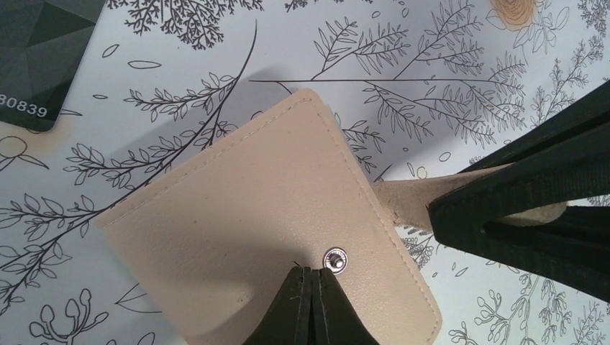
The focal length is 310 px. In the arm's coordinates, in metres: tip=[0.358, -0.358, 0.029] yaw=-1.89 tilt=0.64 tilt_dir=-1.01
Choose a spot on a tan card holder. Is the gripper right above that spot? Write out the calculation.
Tan card holder: at (267, 200)
Going straight down, the gripper lands at: (288, 267)
Offset right in the image ~ -0.014 m
Offset up in the image ~ 0.026 m
Image right, in the arm's axes = (cos(yaw), sin(yaw)) = (cos(-1.89), sin(-1.89)) = (-0.314, -0.949)
Image up, in the arm's axes = (-sin(yaw), cos(yaw)) = (0.949, -0.314)
Move = offset right * image right + offset up * image up = -0.014 * (-0.314, -0.949) + 0.026 * (0.949, -0.314) = (0.029, 0.005) m
Target = tip + move = (0.358, -0.358) + (0.029, 0.005) = (0.387, -0.353) m
Distance to move = sqrt(0.029**2 + 0.005**2) = 0.029 m
Lined up (within 0.02 m)? 0.029 >= 0.02, so no
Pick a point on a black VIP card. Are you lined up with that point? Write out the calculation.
Black VIP card: at (45, 25)
Going straight down, the gripper lands at: (288, 267)
Offset right in the image ~ -0.073 m
Offset up in the image ~ 0.076 m
Image right, in the arm's axes = (cos(yaw), sin(yaw)) = (cos(-1.89), sin(-1.89)) = (-0.314, -0.949)
Image up, in the arm's axes = (-sin(yaw), cos(yaw)) = (0.949, -0.314)
Move = offset right * image right + offset up * image up = -0.073 * (-0.314, -0.949) + 0.076 * (0.949, -0.314) = (0.095, 0.045) m
Target = tip + move = (0.358, -0.358) + (0.095, 0.045) = (0.453, -0.313) m
Distance to move = sqrt(0.095**2 + 0.045**2) = 0.105 m
Lined up (within 0.02 m)? 0.105 >= 0.02, so no
